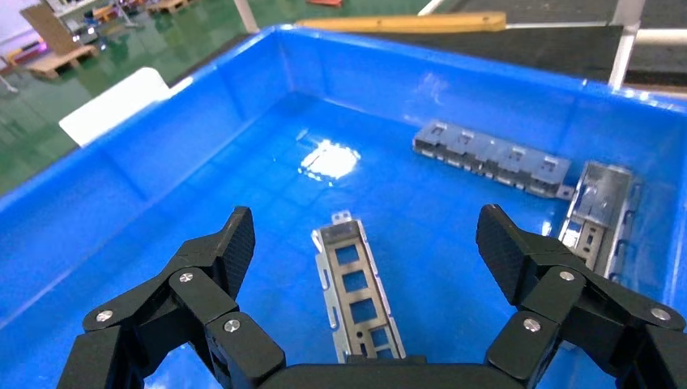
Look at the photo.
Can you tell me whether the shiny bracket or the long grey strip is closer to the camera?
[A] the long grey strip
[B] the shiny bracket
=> B
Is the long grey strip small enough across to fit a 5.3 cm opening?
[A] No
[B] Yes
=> B
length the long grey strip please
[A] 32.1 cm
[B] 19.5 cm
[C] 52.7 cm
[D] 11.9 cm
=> D
